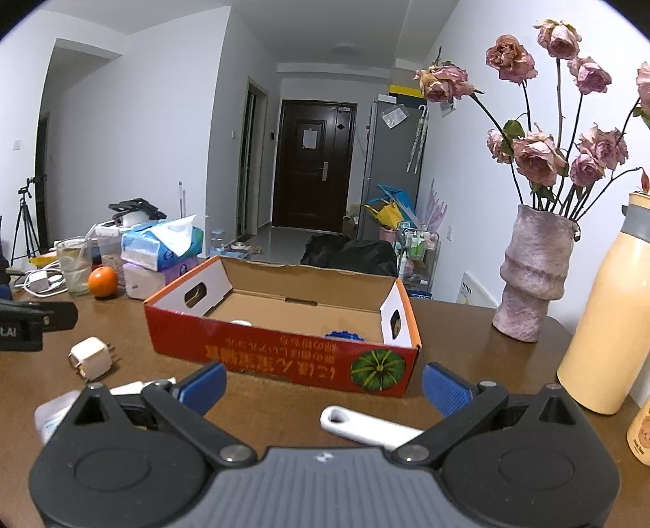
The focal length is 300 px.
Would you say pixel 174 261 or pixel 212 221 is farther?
pixel 212 221

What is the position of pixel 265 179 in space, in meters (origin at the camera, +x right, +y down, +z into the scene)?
(-0.921, -1.709, 4.263)

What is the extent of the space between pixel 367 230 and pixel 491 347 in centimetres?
268.9

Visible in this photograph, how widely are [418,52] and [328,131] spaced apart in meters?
2.029

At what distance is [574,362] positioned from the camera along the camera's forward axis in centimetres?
33.0

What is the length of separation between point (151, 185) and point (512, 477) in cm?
324.6

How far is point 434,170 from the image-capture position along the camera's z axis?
88.67 inches

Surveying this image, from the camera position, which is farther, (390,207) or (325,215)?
(325,215)

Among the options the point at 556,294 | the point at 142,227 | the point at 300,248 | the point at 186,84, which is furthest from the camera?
the point at 300,248

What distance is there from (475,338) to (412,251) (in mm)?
1482

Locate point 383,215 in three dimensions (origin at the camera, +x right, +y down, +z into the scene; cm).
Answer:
(51.2, -69.6, 261.2)

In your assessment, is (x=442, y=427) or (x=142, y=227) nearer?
(x=442, y=427)

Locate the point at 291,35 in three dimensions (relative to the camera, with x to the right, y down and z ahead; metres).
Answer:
(-0.426, -3.140, 2.676)

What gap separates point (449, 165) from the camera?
1837 mm

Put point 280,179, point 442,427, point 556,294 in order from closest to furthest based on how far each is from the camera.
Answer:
point 442,427, point 556,294, point 280,179

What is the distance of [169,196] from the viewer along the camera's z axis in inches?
100.80

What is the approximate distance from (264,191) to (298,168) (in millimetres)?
678

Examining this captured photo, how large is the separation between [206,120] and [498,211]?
250.4 cm

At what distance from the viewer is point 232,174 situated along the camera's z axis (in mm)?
3131

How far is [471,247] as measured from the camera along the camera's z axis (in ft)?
4.649

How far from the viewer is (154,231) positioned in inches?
17.86

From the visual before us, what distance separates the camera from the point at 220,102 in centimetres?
236.6

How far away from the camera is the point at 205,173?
2.484 m
